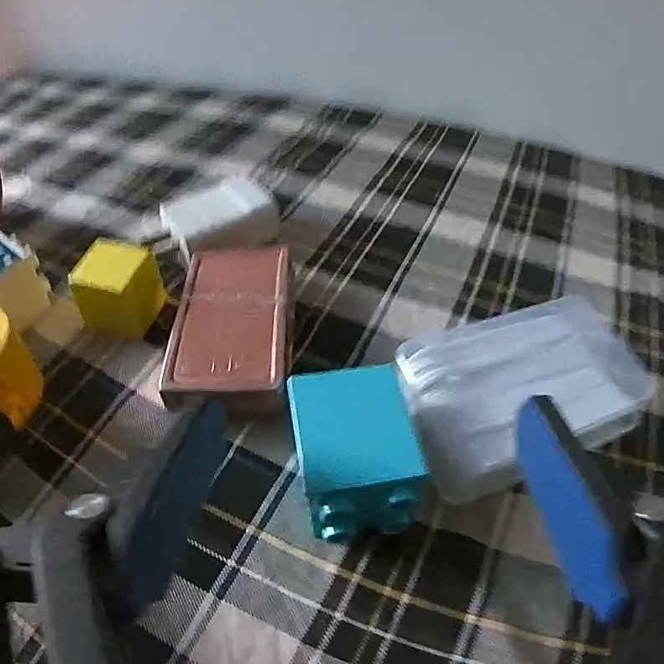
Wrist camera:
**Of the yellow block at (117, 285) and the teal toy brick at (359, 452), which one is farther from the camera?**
the yellow block

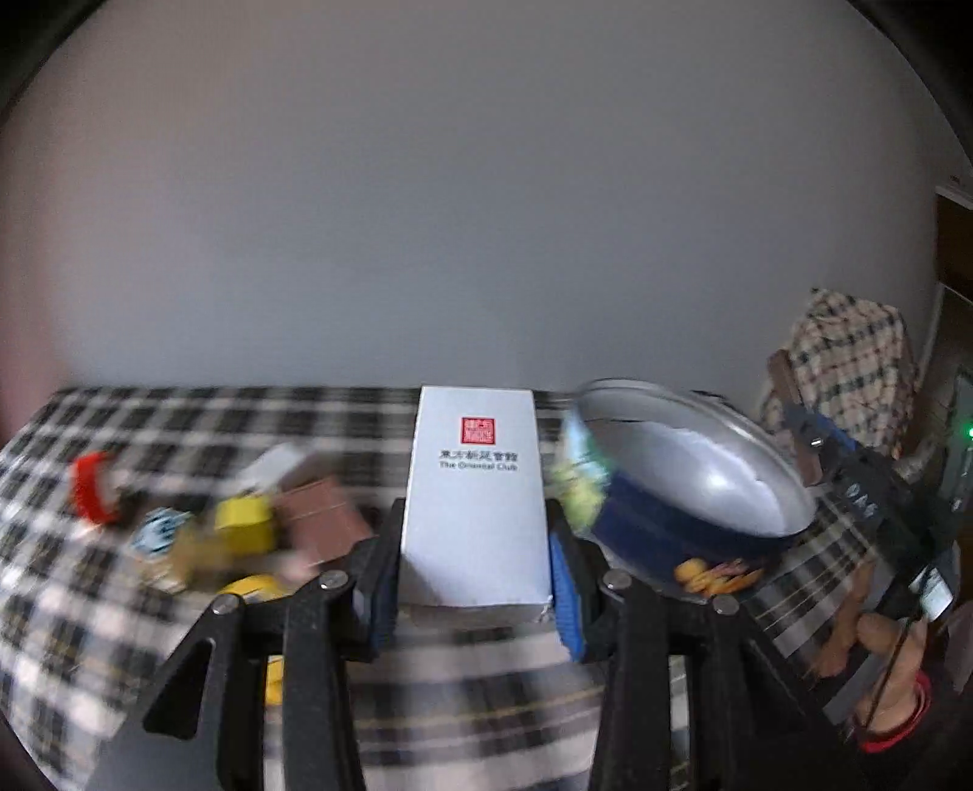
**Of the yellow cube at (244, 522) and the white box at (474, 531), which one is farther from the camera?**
the yellow cube

